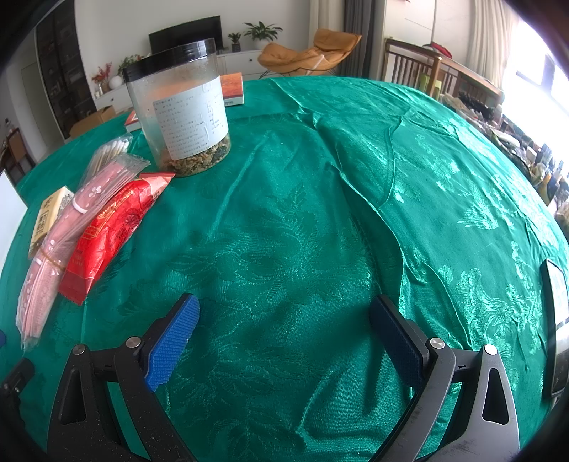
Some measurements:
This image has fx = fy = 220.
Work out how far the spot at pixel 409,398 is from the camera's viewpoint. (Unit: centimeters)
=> 7.6 centimeters
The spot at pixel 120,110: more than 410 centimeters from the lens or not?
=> No
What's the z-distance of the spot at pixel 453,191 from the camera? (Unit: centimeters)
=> 17.1 centimeters
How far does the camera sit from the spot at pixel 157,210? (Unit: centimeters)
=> 16.0 centimeters
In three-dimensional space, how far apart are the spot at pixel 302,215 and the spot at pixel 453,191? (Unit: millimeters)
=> 166 millimeters
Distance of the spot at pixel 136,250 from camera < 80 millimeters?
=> No
